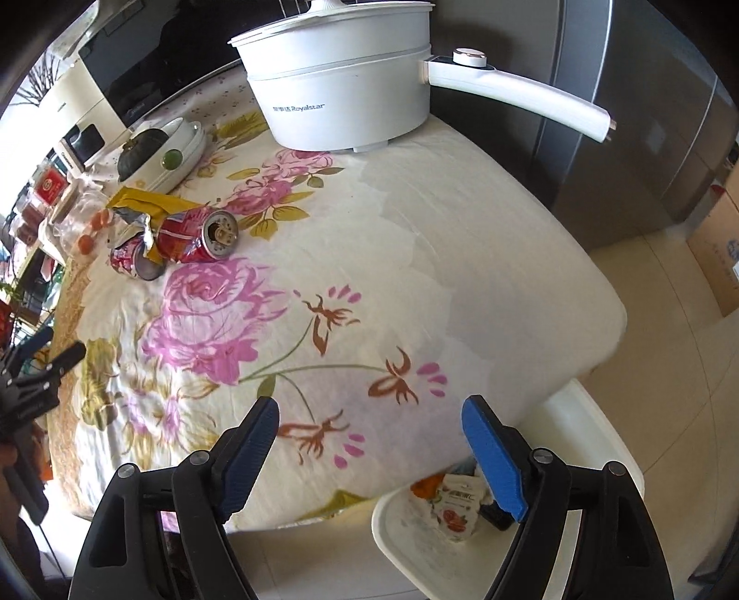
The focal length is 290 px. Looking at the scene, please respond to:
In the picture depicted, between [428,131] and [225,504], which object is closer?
[225,504]

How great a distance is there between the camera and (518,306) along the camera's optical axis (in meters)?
0.188

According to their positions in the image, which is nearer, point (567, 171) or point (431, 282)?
point (431, 282)

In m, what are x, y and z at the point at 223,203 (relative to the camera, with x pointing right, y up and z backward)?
(-0.176, 0.144, -0.285)

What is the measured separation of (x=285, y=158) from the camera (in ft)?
0.985

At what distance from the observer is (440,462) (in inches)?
6.17

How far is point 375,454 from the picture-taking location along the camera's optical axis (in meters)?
0.163

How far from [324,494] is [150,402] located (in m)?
0.189

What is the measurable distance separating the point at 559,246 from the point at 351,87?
24.2 cm

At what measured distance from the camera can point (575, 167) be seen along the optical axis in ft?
0.831

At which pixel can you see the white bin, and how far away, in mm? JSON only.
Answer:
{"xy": [596, 443], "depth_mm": 198}

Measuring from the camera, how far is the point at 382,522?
0.190 m

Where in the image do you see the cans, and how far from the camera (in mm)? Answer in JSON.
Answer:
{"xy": [194, 236], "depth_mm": 219}

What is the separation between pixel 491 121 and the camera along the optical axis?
36.2 cm

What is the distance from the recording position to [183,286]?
24.2cm

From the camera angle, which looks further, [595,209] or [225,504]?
[595,209]

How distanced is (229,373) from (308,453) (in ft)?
0.291

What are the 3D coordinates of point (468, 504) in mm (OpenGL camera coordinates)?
(138, -256, -330)

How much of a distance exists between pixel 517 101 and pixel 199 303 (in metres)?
0.368
